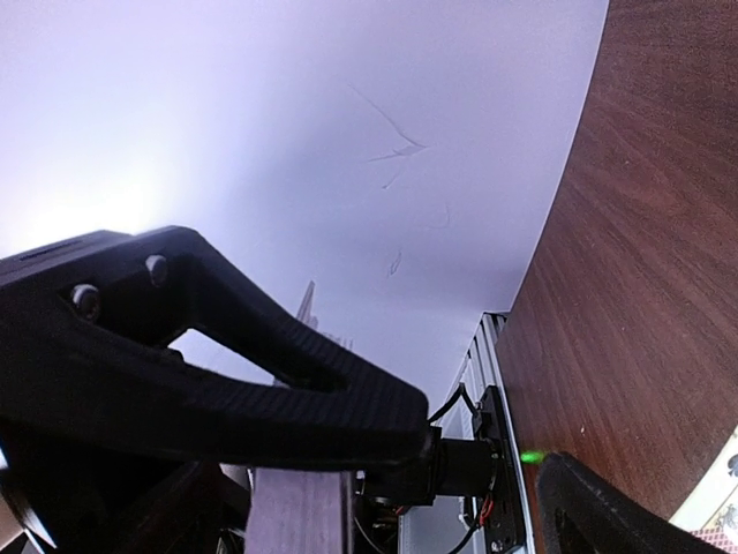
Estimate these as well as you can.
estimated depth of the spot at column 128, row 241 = 8cm
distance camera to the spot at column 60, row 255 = 6cm
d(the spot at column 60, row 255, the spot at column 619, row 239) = 31cm
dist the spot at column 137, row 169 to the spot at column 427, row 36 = 40cm
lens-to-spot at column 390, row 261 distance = 50cm
